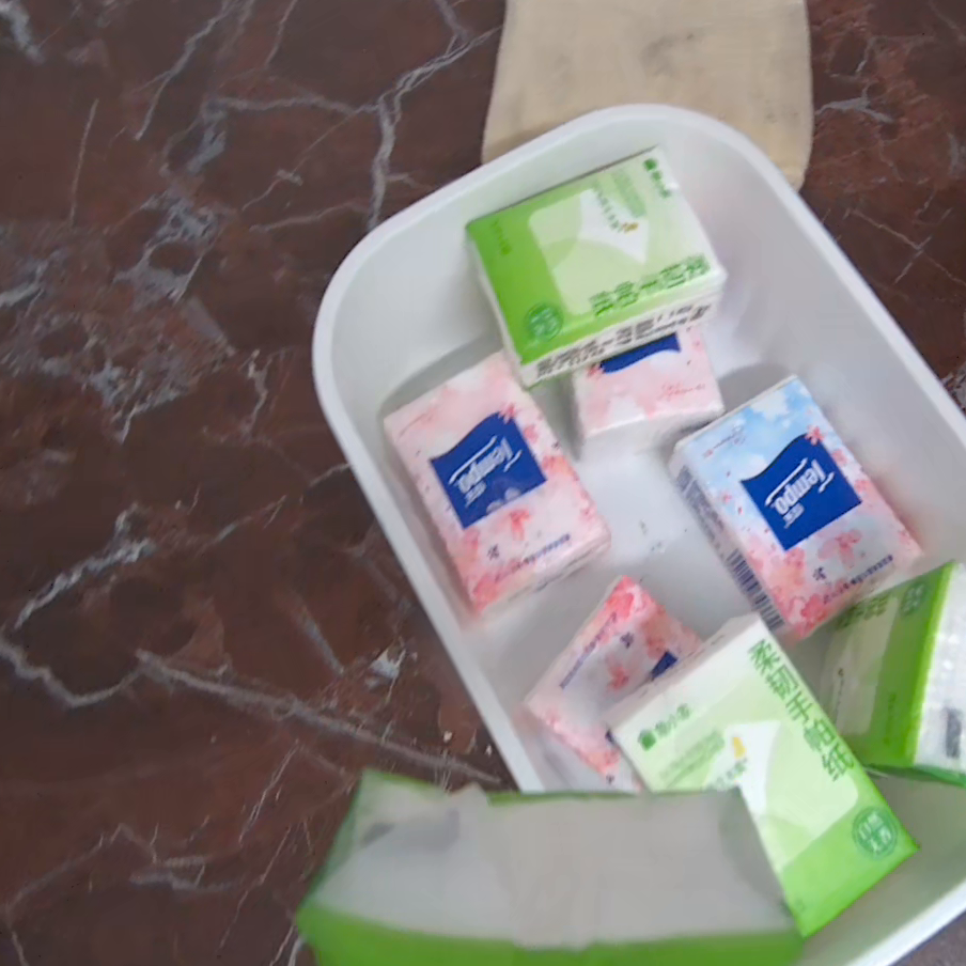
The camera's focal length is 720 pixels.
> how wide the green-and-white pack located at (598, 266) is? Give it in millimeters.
Approx. 72 mm
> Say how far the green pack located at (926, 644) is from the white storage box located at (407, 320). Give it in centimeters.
Approx. 19.6 cm
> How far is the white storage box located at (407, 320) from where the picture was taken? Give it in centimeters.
Approx. 26.3 cm
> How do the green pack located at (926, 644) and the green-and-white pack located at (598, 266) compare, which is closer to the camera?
The green pack
